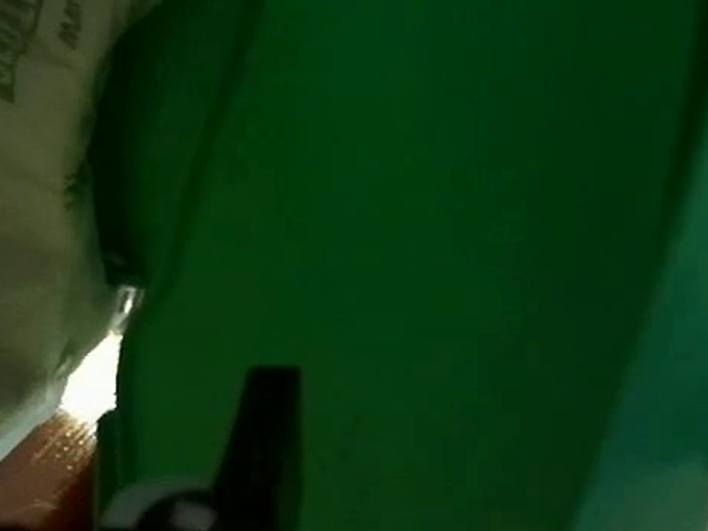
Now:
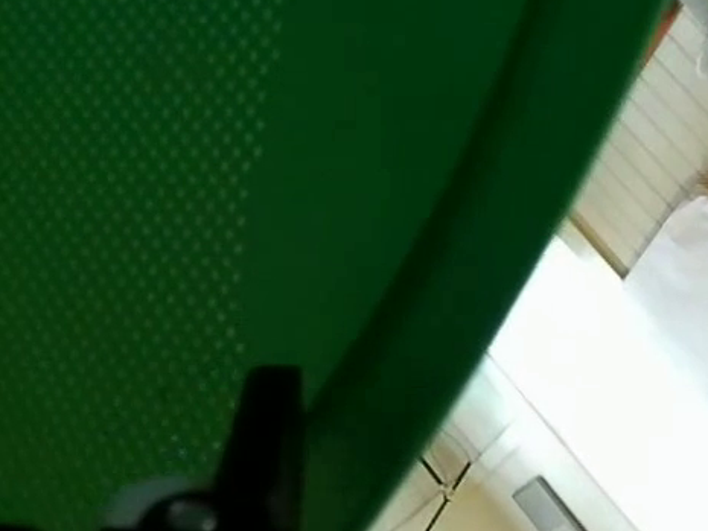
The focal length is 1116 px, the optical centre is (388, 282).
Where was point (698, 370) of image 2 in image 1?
out of view
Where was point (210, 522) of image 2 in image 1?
on the gripper
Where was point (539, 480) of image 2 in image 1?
out of view
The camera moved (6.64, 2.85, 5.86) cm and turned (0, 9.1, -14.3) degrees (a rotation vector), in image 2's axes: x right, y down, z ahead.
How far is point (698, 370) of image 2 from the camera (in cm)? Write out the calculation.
Same point in image 1: out of view, so can't triangulate
Depth by eye ≈ 289.2 cm
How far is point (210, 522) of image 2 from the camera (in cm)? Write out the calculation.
Same point in image 1: it moves with the camera, so can't triangulate
Depth by eye ≈ 11.4 cm
